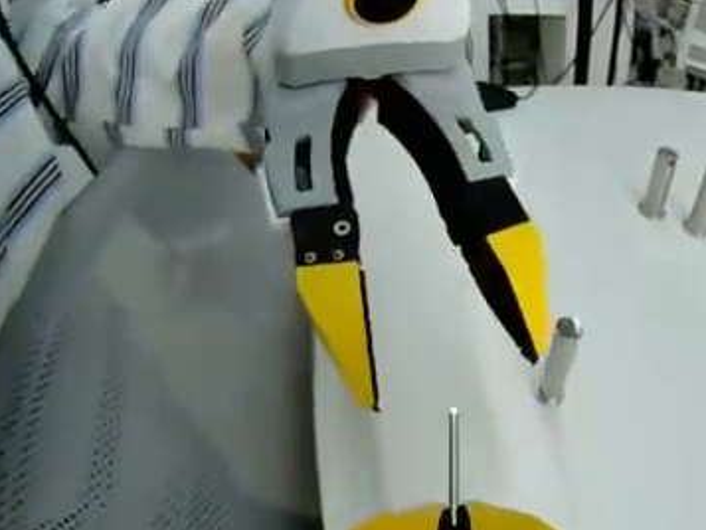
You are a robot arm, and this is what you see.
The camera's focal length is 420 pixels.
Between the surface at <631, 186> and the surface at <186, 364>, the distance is 39.6 centimetres.
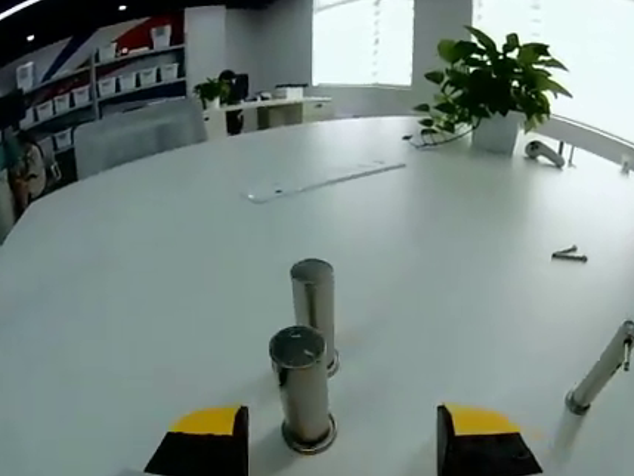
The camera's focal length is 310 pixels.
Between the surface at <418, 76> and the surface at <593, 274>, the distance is 294.3 centimetres.
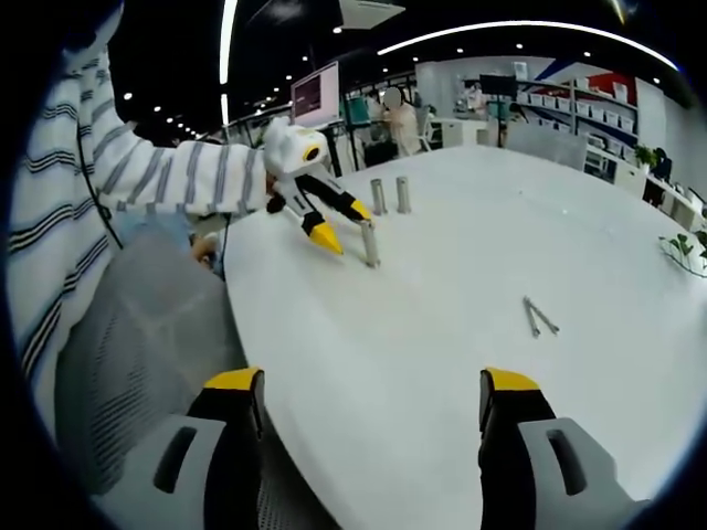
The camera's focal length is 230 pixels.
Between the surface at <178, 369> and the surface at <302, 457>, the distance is 14.1 centimetres.
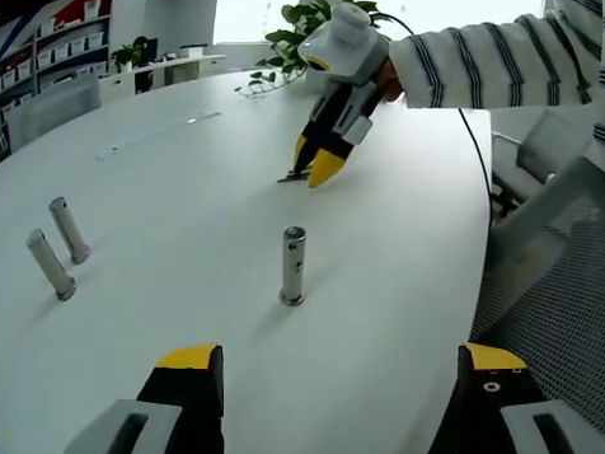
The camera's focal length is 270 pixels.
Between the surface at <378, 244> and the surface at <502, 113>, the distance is 232.5 centimetres.
